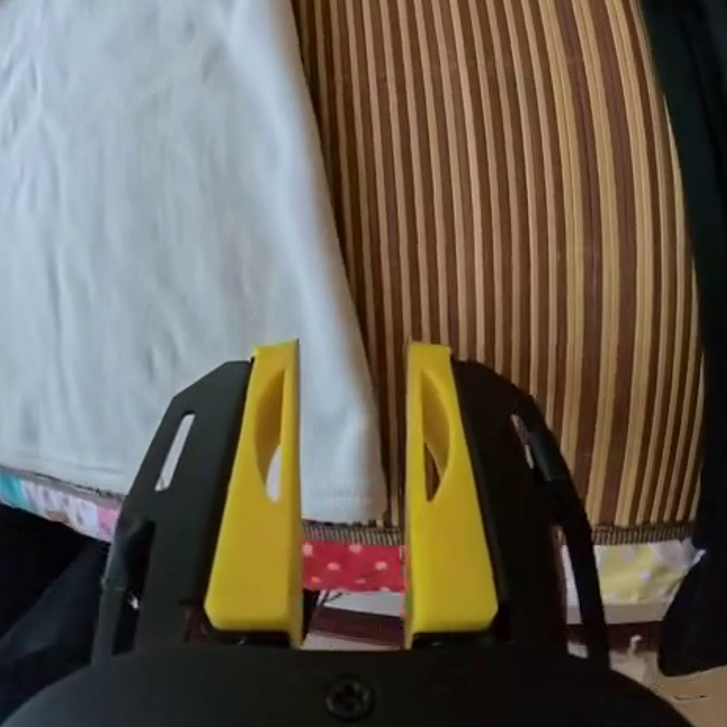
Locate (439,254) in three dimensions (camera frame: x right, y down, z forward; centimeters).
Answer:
(2.3, -3.3, 13.1)

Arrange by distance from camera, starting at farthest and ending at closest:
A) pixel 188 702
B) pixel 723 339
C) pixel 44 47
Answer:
pixel 44 47 > pixel 723 339 > pixel 188 702

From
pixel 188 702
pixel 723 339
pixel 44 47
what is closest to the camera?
pixel 188 702

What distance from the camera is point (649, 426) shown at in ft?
0.40

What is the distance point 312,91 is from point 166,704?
0.515ft

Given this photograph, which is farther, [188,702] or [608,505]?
[608,505]

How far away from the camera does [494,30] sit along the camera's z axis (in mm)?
105

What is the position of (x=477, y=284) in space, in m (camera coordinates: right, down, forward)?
(0.034, -0.024, 0.129)

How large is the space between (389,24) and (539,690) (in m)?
0.16

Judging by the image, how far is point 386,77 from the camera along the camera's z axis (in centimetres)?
11.9

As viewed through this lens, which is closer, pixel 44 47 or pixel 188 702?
pixel 188 702

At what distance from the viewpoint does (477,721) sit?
42 mm

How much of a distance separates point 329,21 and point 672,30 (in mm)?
107

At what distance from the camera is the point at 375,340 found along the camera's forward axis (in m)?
0.14

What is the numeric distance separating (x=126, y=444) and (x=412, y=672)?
173mm

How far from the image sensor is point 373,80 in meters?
0.12

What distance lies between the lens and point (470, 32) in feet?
0.35

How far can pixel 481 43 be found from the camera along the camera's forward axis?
0.11 meters

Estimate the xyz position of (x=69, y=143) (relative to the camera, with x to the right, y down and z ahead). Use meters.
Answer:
(-0.143, -0.107, 0.170)

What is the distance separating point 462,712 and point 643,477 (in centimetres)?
11.2

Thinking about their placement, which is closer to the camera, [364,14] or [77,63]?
[364,14]

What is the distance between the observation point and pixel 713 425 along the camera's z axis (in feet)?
0.36

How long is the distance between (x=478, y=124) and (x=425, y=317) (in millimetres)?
60
